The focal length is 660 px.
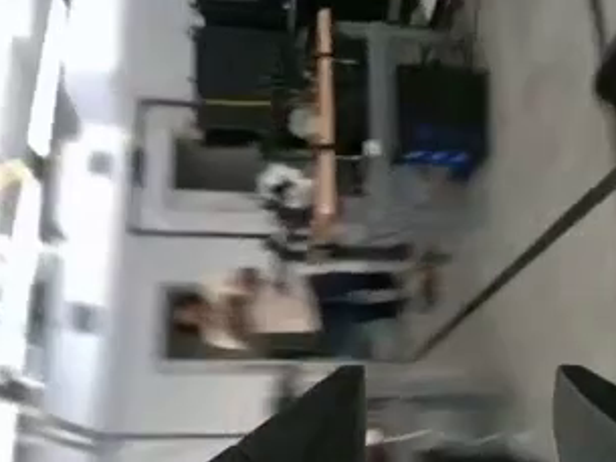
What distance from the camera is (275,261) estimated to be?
4.182 m

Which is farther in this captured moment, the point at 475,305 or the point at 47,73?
the point at 47,73

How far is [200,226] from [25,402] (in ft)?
4.917

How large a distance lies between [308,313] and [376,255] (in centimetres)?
57.1

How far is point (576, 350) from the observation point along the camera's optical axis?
2278 mm

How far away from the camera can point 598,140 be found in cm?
221.6

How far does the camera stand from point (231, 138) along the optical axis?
4448mm

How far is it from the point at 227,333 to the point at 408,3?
2.538 m

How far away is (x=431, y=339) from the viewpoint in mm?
4184

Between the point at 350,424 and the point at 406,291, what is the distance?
4.206 meters

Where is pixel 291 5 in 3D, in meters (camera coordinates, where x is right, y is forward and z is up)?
(-0.077, 4.040, 1.333)

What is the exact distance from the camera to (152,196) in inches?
181.03

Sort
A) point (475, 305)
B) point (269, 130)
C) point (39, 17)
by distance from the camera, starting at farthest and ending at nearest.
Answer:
point (39, 17)
point (269, 130)
point (475, 305)

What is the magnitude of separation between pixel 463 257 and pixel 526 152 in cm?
98.5

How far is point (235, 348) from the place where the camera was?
431.6 centimetres

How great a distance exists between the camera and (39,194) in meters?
4.266

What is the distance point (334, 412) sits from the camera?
8.5 centimetres

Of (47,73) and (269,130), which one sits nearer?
(269,130)

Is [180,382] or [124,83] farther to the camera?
[124,83]

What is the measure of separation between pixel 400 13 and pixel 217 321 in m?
2.457

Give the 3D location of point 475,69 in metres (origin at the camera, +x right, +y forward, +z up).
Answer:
(0.912, 3.521, 0.873)

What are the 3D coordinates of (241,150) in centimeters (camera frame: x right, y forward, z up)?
(-43.6, 466.2, 54.5)

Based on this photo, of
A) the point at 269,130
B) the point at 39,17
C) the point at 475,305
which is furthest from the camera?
the point at 39,17
